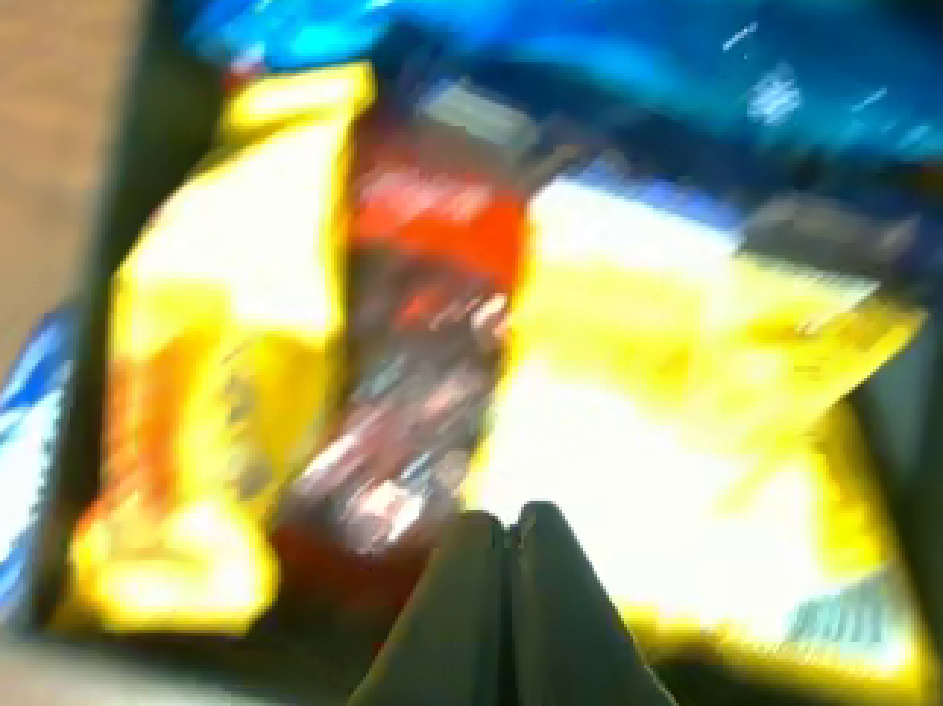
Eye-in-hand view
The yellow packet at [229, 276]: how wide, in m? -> approximately 0.048m
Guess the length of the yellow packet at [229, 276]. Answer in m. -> approximately 0.118m
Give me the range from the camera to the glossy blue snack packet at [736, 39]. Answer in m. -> approximately 0.204m
